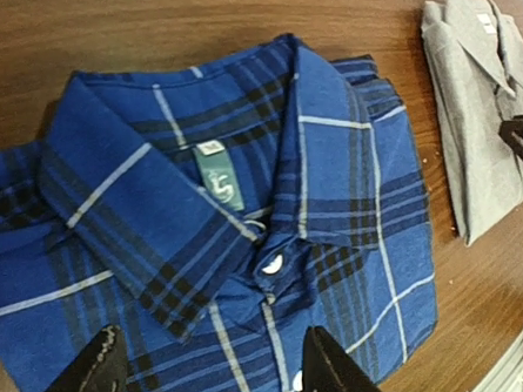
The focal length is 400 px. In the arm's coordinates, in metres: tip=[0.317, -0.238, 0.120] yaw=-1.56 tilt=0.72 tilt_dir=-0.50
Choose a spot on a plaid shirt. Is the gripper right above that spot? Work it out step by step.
Plaid shirt: pixel (86, 229)
Spot straight below the gripper: (146, 295)
Offset right in the image ~ -0.026 m
Offset up in the image ~ 0.029 m
Image right, in the arm's axes = (cos(yaw), sin(yaw)) = (cos(-1.56), sin(-1.56)) = (0.011, -1.000)
Image up, in the arm's axes = (-sin(yaw), cos(yaw)) = (1.000, 0.011)
Move = offset right * image right + offset up * image up = -0.026 * (0.011, -1.000) + 0.029 * (1.000, 0.011) = (0.029, 0.026) m
Target = tip + move = (0.317, -0.238) + (0.029, 0.026) = (0.346, -0.212) m
Distance to move = sqrt(0.029**2 + 0.026**2) = 0.039 m
Lined up (within 0.02 m)? 0.039 >= 0.02, so no
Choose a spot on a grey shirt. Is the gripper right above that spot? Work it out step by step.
Grey shirt: pixel (483, 74)
Spot straight below the gripper: (146, 295)
Offset right in the image ~ 0.318 m
Offset up in the image ~ 0.160 m
Image right, in the arm's axes = (cos(yaw), sin(yaw)) = (cos(-1.56), sin(-1.56)) = (0.011, -1.000)
Image up, in the arm's axes = (-sin(yaw), cos(yaw)) = (1.000, 0.011)
Move = offset right * image right + offset up * image up = 0.318 * (0.011, -1.000) + 0.160 * (1.000, 0.011) = (0.163, -0.316) m
Target = tip + move = (0.317, -0.238) + (0.163, -0.316) = (0.480, -0.554) m
Distance to move = sqrt(0.163**2 + (-0.316)**2) = 0.356 m
Lined up (within 0.02 m)? 0.356 >= 0.02, so no
